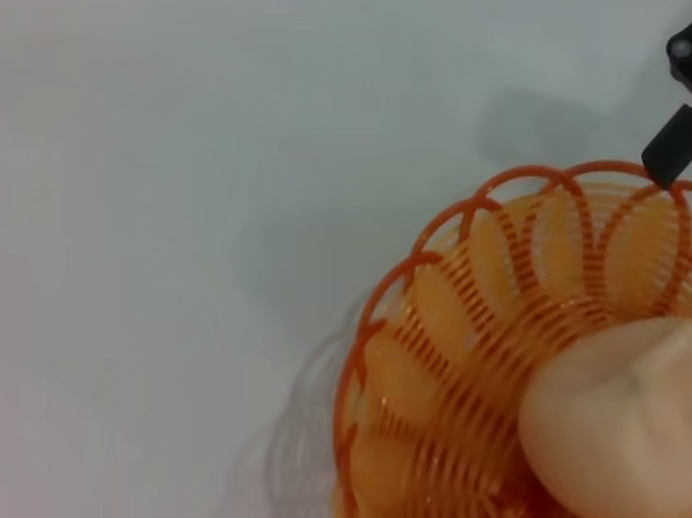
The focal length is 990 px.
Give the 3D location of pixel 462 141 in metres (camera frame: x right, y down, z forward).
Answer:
(0.048, -0.049, 0.409)

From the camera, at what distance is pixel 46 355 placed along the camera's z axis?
13.50 inches

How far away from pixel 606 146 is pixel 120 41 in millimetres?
210

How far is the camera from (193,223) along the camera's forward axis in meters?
0.378

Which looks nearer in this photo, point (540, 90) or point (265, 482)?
point (265, 482)

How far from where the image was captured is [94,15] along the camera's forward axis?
43.6 centimetres

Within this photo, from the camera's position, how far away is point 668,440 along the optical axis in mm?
290

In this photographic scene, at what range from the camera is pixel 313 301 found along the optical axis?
36.3 cm

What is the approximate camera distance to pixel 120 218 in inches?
14.84

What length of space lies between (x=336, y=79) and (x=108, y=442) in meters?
0.182

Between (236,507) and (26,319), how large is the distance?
0.327 ft

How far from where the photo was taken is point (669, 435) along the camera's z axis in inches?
11.44

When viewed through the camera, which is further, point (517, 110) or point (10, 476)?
point (517, 110)

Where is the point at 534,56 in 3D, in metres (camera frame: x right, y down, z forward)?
(0.084, -0.091, 0.441)

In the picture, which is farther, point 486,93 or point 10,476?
point 486,93

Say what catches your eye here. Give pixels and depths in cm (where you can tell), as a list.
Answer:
- basket (417, 327): 34.0 cm
- pastry (630, 425)

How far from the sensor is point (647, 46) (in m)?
0.452

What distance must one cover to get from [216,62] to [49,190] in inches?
3.59
